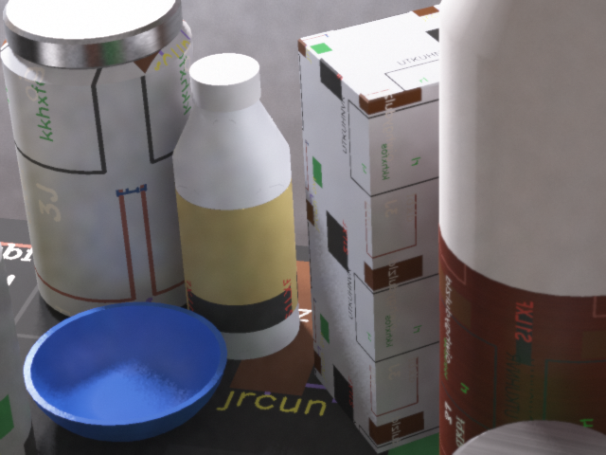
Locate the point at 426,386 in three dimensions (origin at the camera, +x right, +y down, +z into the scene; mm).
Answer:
(52, 66, 678)

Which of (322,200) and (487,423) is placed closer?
(487,423)

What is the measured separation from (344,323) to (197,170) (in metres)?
0.092

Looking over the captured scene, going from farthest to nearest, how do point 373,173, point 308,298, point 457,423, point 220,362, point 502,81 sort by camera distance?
point 308,298 → point 220,362 → point 373,173 → point 457,423 → point 502,81

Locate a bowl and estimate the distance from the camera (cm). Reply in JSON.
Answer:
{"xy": [126, 370], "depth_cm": 73.7}

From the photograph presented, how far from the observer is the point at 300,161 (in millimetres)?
1029

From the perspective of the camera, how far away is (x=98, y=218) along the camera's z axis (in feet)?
2.408

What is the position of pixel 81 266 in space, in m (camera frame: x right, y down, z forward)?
(-0.102, 0.018, 0.750)

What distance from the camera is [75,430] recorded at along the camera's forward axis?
26.77 inches

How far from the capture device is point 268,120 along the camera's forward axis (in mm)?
706

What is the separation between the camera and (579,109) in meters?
0.473

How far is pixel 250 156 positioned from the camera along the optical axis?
69.6 centimetres

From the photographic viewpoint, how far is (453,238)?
52.9cm

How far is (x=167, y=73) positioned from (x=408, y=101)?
149 millimetres

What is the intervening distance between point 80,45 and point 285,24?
0.304m

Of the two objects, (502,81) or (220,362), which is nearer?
(502,81)

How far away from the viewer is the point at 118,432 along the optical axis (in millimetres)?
673

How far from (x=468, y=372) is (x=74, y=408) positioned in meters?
0.231

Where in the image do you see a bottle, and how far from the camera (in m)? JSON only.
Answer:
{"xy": [237, 210], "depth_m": 0.703}
